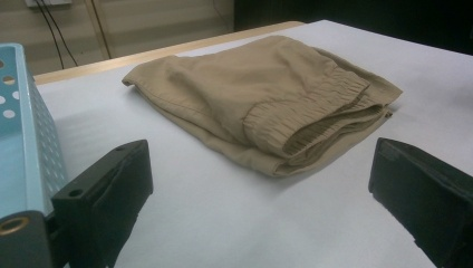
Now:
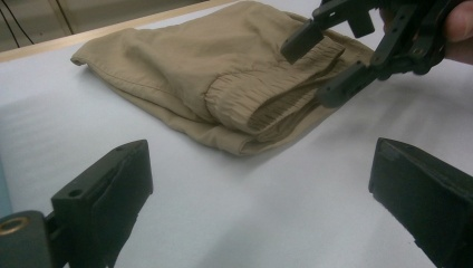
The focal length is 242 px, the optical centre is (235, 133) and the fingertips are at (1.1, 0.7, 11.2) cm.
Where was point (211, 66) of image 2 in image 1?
[248, 94]
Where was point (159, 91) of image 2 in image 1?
[199, 113]
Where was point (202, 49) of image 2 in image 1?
[237, 77]
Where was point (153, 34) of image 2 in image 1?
[193, 61]
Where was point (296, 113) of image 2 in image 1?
[323, 141]
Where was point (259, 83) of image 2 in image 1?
[292, 112]
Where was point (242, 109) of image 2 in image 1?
[278, 135]
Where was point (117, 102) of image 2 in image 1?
[160, 120]
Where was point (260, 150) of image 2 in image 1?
[291, 172]
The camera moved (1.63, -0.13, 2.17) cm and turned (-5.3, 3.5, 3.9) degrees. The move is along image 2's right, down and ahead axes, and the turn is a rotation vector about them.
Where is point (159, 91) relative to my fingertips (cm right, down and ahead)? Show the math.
Match in image 1: (199, 113)
Lens distortion: small
Corrected for the turn = (199, 113) rotated by (5.3, -3.5, -3.9) degrees = (181, 93)
Parallax in x = 181 - 159 = 22 px
Pixels from centre = 181 - 235 = -54 px
Depth = (focal length * move right - pixels from centre * move ahead) / parallax = (242 * 1.63 - (-54) * 2.17) / 22 = (394.46 - (-117.18)) / 22 = 511.64 / 22 = 23.3 cm
Right of the camera = (x - centre x) * depth / focal length = (159 - 235) * 23.3 / 242 = -7.3 cm
Down from the camera = (y - centre y) * depth / focal length = (91 - 133) * 23.3 / 242 = -4.0 cm
Offset = (right, down, depth) - fingertips = (-7.3, -4.0, 23.3) - (1.1, 0.7, 11.2) = (-8.4, -4.7, 12.1) cm
Between the fingers? no
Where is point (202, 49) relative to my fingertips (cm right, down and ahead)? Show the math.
Match in image 1: (237, 77)
Lens distortion: small
Corrected for the turn = (237, 77) rotated by (5.3, -3.5, -3.9) degrees = (217, 53)
Parallax in x = 217 - 202 = 15 px
Pixels from centre = 217 - 235 = -18 px
Depth = (focal length * move right - pixels from centre * move ahead) / parallax = (242 * 1.63 - (-18) * 2.17) / 15 = (394.46 - (-39.06)) / 15 = 433.52 / 15 = 28.9 cm
Right of the camera = (x - centre x) * depth / focal length = (202 - 235) * 28.9 / 242 = -3.9 cm
Down from the camera = (y - centre y) * depth / focal length = (49 - 133) * 28.9 / 242 = -10.0 cm
Offset = (right, down, depth) - fingertips = (-3.9, -10.0, 28.9) - (1.1, 0.7, 11.2) = (-5.0, -10.7, 17.7) cm
Between the fingers? no
